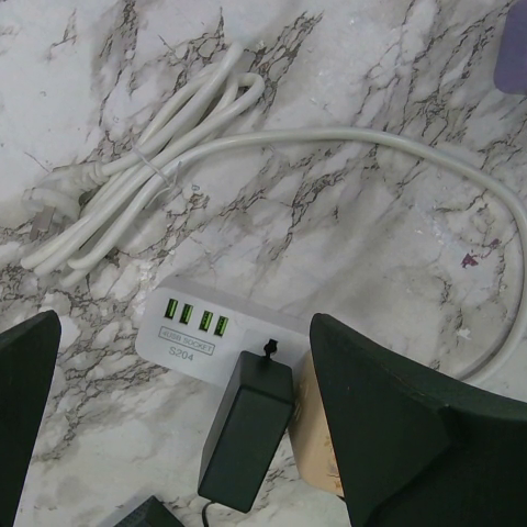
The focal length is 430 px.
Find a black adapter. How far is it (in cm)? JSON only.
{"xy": [255, 412], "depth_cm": 21.4}
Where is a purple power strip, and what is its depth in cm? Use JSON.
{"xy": [523, 71], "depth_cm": 21.8}
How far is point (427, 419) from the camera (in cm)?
7.2
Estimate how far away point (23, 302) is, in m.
0.301
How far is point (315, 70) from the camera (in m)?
0.252
